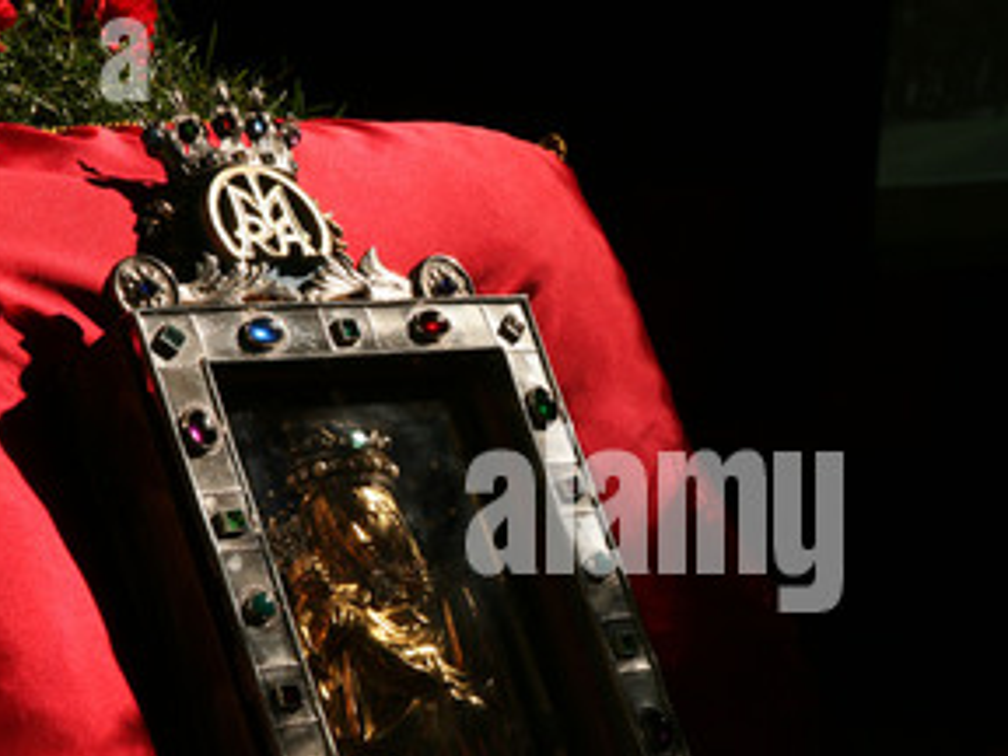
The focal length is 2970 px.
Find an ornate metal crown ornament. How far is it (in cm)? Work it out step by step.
Pixel: (250, 225)
Edges: (155, 194), (470, 292)
Size in the image = √((470 − 155)² + (292 − 194)²) = 330 px
Real size ≈ 14.1 cm
Distance from the camera = focal length × real size ÷ size in the image = 2970 × 14.1 ÷ 330 = 126.9 cm
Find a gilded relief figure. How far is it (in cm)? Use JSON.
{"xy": [386, 642], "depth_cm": 124.1}
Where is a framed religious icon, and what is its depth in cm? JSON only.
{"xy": [369, 561], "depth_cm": 125.2}
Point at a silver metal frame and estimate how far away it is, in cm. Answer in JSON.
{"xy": [281, 656], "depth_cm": 119.1}
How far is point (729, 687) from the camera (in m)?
1.373
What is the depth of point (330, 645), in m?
1.228
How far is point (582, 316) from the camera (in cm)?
143.1
